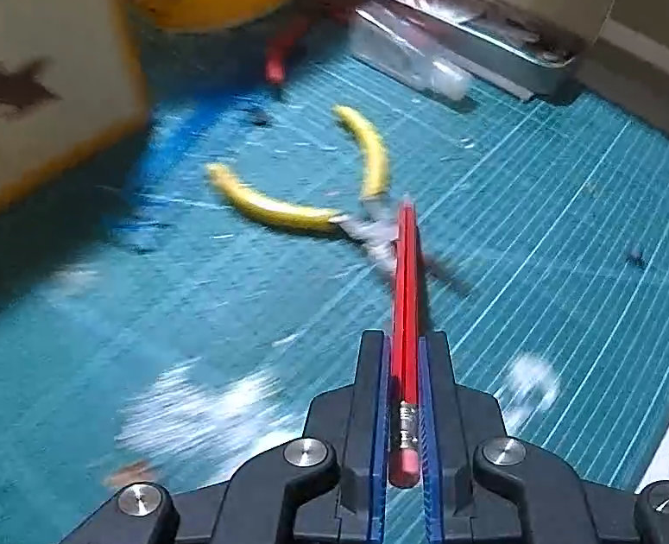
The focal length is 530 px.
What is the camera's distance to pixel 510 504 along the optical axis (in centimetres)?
7.4

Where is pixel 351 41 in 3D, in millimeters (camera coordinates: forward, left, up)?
(316, -9, 145)

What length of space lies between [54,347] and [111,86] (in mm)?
132

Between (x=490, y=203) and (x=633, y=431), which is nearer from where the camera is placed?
(x=633, y=431)

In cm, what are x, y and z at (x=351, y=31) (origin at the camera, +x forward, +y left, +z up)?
(32.2, -0.9, 15.6)

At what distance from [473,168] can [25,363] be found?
22.7cm

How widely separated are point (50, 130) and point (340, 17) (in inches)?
7.99

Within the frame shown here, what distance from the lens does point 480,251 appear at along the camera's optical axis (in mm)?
225

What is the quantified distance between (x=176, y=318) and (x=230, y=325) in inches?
0.90

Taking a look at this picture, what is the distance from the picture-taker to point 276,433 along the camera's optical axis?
183mm

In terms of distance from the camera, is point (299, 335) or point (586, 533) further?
point (299, 335)

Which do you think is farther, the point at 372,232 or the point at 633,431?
the point at 372,232

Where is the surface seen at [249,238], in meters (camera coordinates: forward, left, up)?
(0.231, 0.037, 0.014)

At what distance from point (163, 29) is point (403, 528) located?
33.0cm

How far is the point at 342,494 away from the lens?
7.8cm

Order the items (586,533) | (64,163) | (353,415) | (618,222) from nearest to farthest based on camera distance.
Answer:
(586,533) → (353,415) → (618,222) → (64,163)

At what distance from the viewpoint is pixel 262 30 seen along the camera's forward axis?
32.4 centimetres

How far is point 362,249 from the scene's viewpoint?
22.7 cm

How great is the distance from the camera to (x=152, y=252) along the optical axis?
0.227 metres

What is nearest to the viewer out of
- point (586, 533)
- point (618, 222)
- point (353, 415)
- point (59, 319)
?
point (586, 533)

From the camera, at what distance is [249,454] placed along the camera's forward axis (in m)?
0.178

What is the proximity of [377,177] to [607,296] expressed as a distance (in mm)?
116

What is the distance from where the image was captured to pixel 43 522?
0.524 ft
